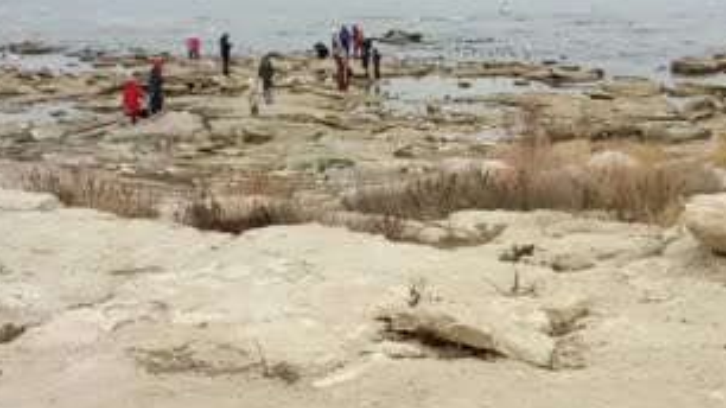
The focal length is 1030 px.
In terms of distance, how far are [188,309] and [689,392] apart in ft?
10.7

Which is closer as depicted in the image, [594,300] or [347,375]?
[347,375]

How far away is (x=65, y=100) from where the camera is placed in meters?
27.7

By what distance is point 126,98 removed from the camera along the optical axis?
22438 mm

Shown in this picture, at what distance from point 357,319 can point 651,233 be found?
3222 millimetres

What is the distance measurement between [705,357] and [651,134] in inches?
627

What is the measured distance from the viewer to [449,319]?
6.11m

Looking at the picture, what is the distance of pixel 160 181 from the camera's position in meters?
15.7

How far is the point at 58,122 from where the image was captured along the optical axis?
2343cm

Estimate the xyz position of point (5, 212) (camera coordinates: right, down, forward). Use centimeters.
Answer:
(-334, 8, 959)

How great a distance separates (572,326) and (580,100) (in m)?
21.7

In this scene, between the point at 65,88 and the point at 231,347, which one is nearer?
the point at 231,347

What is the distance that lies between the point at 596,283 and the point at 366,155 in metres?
11.9

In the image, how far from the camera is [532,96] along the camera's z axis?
2867 centimetres

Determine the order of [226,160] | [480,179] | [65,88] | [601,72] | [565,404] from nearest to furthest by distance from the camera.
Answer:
[565,404] < [480,179] < [226,160] < [65,88] < [601,72]

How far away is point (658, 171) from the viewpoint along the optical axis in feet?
37.8

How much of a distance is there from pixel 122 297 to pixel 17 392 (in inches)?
63.8

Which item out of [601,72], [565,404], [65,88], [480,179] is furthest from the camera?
[601,72]

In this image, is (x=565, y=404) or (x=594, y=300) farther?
(x=594, y=300)

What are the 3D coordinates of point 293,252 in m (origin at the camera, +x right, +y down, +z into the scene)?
(-0.54, 0.38, 7.98)

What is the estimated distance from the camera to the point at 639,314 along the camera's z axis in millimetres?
6642

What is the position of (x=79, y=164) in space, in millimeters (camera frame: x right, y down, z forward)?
(-4837, -669, 17511)

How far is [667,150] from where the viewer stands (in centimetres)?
1798
